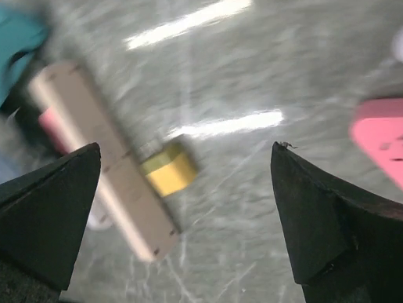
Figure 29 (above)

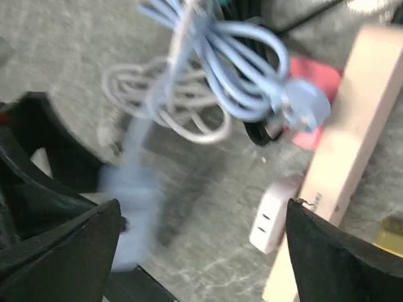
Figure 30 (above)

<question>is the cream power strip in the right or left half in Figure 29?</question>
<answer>left</answer>
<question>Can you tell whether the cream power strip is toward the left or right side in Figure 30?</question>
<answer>right</answer>
